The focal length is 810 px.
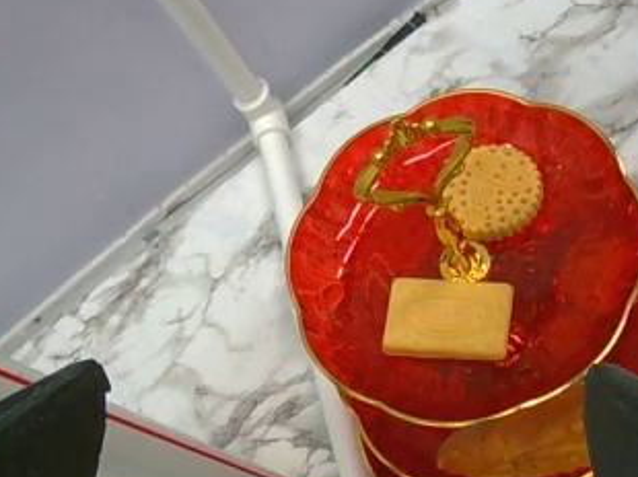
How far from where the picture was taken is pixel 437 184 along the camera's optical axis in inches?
14.93

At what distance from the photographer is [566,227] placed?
0.355 metres

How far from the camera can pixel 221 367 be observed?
2.160ft

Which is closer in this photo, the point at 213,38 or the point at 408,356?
the point at 408,356

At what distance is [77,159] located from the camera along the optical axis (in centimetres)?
68.0

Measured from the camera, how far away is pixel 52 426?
127 mm

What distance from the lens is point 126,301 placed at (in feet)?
2.376

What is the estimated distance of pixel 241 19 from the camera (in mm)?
669

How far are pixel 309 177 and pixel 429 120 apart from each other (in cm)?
32.5

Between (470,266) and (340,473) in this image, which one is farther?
(340,473)

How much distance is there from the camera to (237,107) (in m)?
0.708

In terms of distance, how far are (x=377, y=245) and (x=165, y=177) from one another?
1.311 ft

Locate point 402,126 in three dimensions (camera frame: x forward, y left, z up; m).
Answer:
(0.386, -0.040, 0.053)

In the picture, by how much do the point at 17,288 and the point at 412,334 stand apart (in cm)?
49.8

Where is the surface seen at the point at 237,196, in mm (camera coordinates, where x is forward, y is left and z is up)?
(728, 71, 37)

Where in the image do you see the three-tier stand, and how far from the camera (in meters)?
(589, 260), 0.339 meters

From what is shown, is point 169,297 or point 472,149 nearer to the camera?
point 472,149

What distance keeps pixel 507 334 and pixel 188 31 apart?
38.6 centimetres
